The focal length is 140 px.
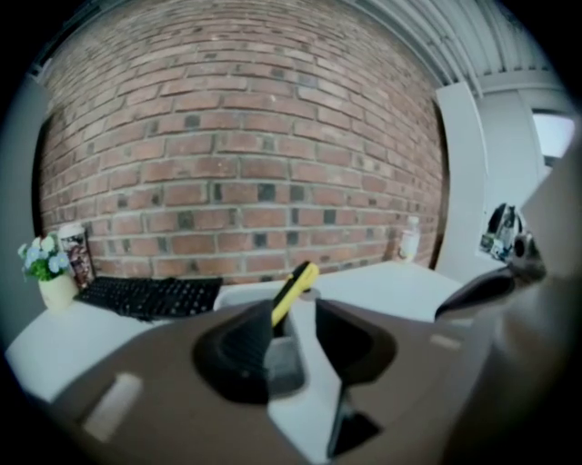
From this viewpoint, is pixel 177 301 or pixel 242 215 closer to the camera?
pixel 177 301

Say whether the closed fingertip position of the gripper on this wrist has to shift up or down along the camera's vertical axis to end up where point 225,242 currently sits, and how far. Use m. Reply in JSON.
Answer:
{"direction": "up", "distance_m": 0.033}

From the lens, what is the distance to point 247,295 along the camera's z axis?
168 mm

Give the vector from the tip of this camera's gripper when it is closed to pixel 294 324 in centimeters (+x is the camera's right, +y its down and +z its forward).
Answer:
(-0.5, 4.7, 2.3)

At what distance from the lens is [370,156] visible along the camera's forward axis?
37.8 cm

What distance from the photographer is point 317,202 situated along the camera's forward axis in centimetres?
35.4

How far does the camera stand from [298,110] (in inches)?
11.14

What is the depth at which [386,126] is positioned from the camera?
376 mm

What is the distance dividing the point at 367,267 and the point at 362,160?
353mm

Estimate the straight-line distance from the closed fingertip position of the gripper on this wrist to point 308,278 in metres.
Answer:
0.044

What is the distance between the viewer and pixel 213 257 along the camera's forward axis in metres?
0.300

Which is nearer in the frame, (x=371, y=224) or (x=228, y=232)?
(x=228, y=232)

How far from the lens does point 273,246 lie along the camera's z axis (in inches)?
13.43

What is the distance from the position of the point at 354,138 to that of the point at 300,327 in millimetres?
502

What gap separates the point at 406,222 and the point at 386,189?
0.216 m

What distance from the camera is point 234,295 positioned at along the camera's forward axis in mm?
161

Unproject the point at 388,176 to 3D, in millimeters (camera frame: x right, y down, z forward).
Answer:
(355, -208, 420)

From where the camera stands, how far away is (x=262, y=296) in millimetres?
173

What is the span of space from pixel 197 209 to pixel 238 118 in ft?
0.752

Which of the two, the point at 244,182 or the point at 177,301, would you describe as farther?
the point at 244,182

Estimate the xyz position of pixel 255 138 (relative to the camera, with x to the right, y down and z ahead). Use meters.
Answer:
(-0.084, -0.218, 0.272)

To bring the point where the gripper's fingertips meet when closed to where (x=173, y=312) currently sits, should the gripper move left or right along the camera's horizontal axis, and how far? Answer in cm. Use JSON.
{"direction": "left", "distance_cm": 21.5}

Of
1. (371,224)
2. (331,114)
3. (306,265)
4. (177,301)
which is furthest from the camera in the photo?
(371,224)

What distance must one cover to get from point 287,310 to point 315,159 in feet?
1.114

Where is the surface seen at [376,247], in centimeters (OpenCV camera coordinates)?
(31.5, 5.3, 46.6)

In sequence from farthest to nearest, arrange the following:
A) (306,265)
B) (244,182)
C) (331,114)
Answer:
(331,114)
(244,182)
(306,265)

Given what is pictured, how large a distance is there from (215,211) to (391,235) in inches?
24.17
